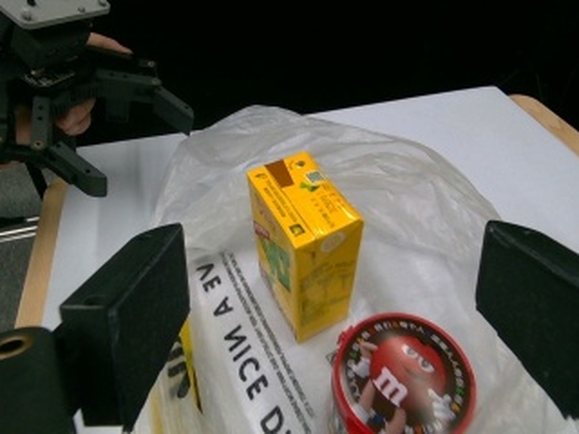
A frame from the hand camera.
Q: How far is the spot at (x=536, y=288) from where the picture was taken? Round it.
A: 8 cm
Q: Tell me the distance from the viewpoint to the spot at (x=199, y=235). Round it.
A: 29 cm
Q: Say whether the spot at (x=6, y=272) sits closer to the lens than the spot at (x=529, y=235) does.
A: no
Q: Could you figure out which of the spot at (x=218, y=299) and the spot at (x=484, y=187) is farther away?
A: the spot at (x=484, y=187)
